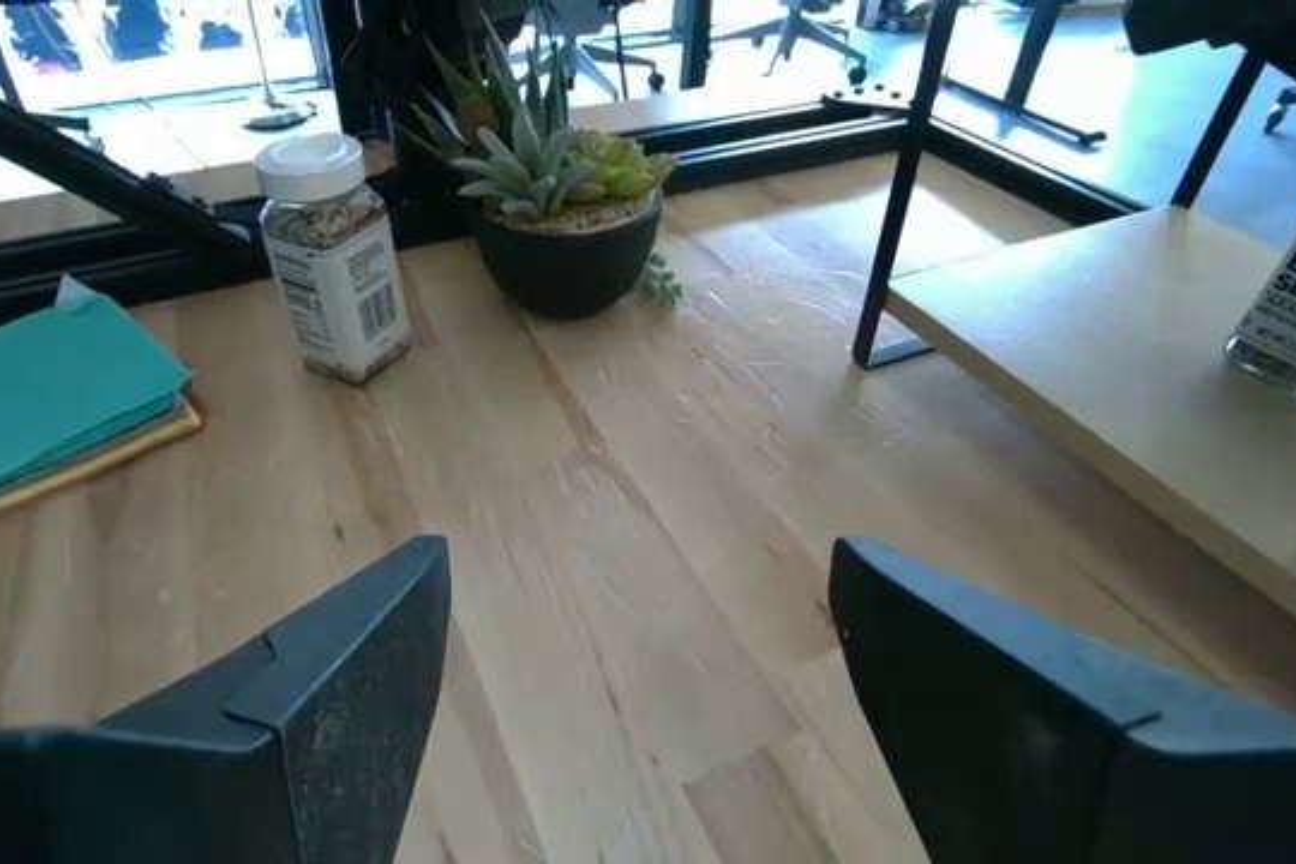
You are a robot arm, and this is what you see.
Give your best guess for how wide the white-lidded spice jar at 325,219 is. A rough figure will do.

5 cm.

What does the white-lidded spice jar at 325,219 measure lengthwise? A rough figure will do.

11 cm.

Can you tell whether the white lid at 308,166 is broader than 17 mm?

Yes.

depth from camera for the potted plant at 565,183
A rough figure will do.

37 cm.

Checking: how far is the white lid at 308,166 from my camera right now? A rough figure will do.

31 cm.

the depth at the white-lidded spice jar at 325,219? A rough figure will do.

32 cm.

